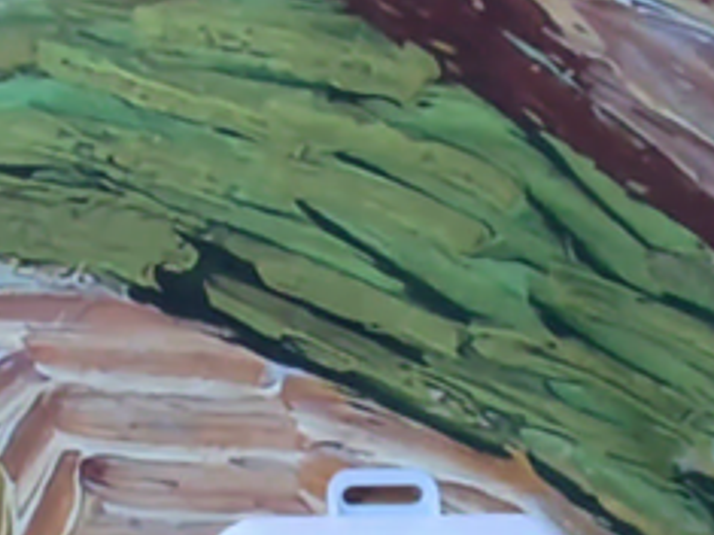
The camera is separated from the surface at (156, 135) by 27 centimetres.
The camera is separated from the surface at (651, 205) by 29 centimetres.
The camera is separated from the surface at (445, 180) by 28 centimetres.
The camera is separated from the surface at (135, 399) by 27 centimetres.
